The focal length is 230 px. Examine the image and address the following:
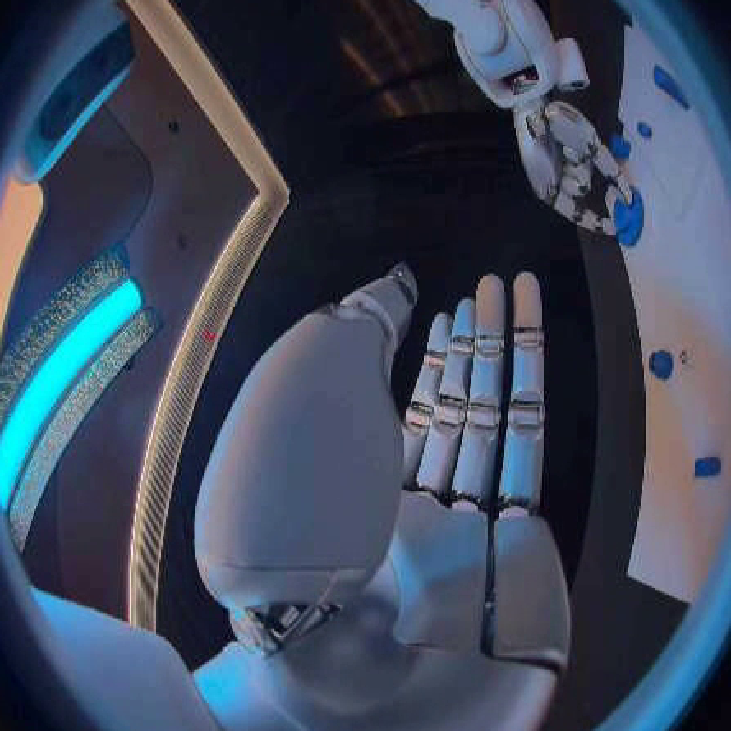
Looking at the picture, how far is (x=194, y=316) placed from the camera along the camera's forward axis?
140.5 centimetres

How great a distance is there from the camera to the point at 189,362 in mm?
1416

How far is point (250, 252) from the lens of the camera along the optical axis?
5.308 feet

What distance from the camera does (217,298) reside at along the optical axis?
1506mm

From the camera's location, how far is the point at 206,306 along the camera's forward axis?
4.773 ft
